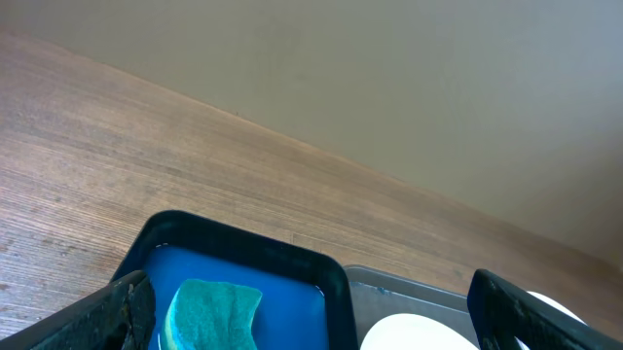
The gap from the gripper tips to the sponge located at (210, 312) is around 16 centimeters.
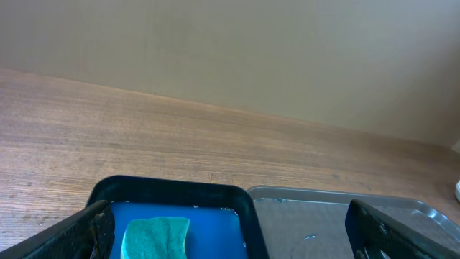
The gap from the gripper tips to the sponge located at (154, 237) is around 17 centimeters.
